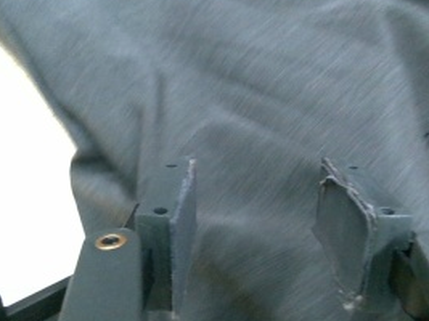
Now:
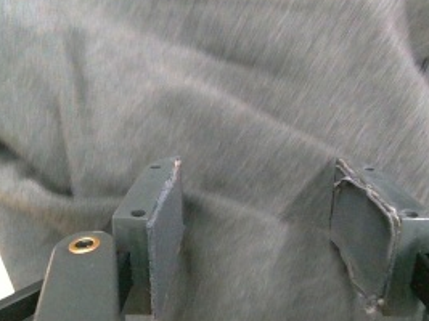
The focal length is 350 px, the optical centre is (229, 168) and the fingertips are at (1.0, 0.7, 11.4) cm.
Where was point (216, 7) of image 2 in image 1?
[264, 59]
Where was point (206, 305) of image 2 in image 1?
[222, 305]
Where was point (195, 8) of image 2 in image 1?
[245, 57]
